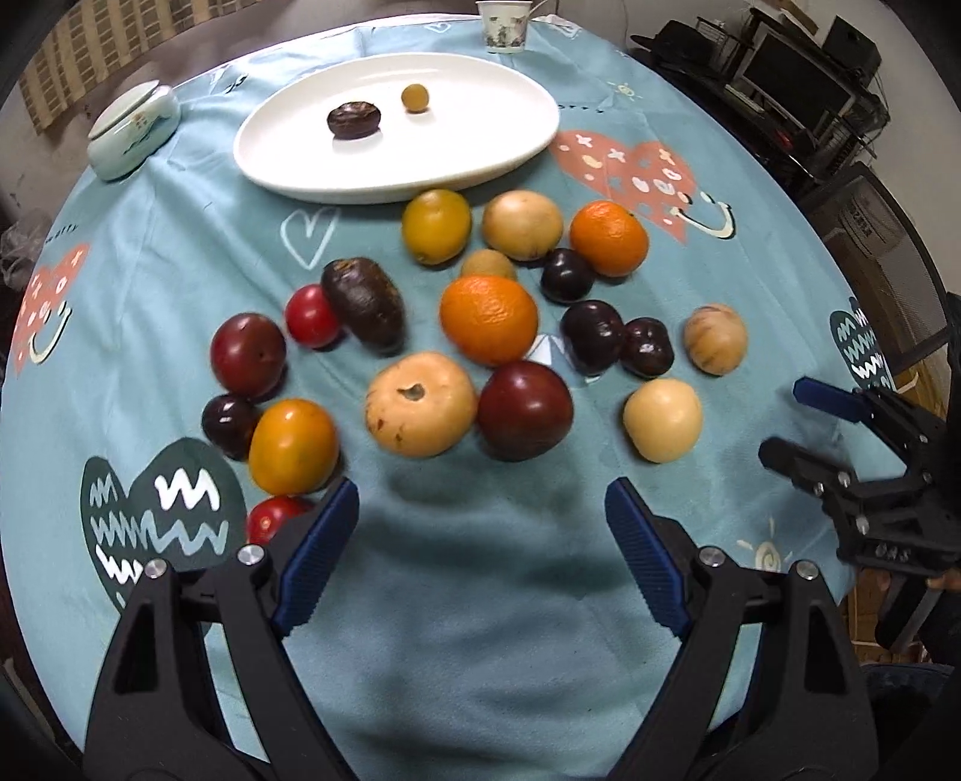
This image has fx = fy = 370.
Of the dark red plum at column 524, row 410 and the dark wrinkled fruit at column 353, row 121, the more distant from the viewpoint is the dark wrinkled fruit.
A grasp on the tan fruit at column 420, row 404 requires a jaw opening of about two inches.
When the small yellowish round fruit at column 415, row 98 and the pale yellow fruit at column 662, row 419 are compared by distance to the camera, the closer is the pale yellow fruit.
